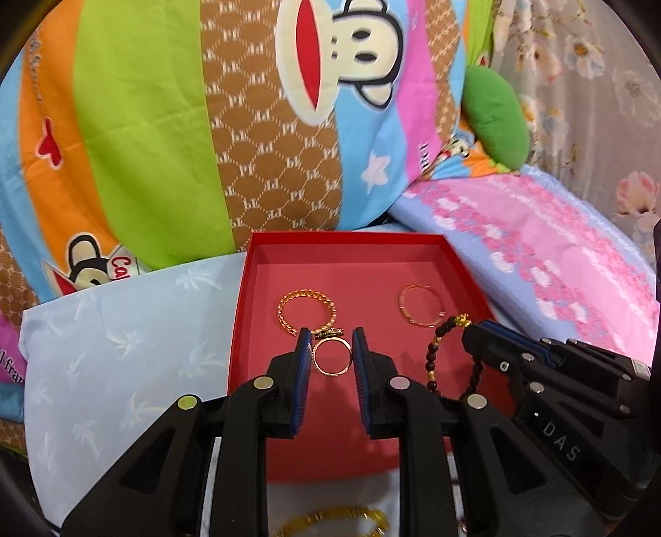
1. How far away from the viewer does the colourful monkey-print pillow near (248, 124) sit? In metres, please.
0.220 metres, roughly.
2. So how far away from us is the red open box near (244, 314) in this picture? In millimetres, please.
Its depth is about 219 millimetres.
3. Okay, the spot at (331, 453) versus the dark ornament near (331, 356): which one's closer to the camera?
I'd say the spot at (331, 453).
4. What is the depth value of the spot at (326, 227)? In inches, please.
Roughly 13.2 inches.
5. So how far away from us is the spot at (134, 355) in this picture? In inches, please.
It's roughly 7.8 inches from the lens.
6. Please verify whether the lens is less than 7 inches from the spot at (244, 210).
No
